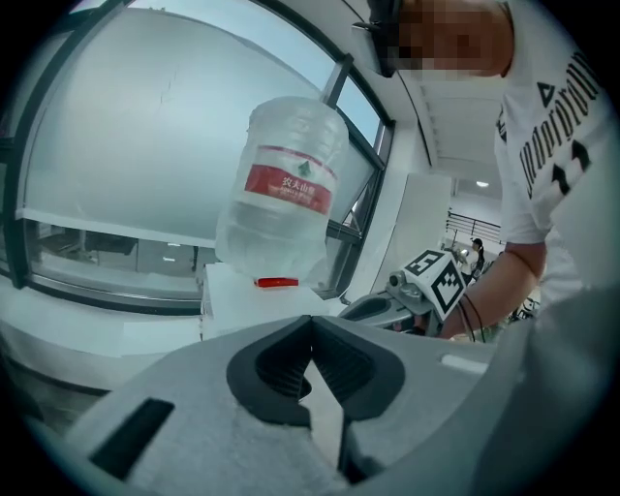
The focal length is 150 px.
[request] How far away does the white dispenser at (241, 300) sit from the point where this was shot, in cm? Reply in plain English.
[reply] The white dispenser at (241, 300) is at a depth of 28.8 centimetres.
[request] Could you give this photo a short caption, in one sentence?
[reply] A fisheye view over a gripper's black jaws shows a big water jug by a window and a person in a white printed T-shirt.
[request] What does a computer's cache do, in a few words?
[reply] Stores frequently used data for quick access
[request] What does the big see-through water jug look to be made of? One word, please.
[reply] Plastic
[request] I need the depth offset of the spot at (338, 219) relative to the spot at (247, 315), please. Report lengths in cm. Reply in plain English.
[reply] Measured from the camera, the spot at (338, 219) sits behind the spot at (247, 315) by 122.9 centimetres.
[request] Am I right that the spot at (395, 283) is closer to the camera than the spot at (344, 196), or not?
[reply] Yes
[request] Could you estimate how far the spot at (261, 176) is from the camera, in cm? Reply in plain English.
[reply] In this image, the depth of the spot at (261, 176) is roughly 26.0 centimetres.
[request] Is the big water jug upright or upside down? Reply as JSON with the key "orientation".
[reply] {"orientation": "upside down"}
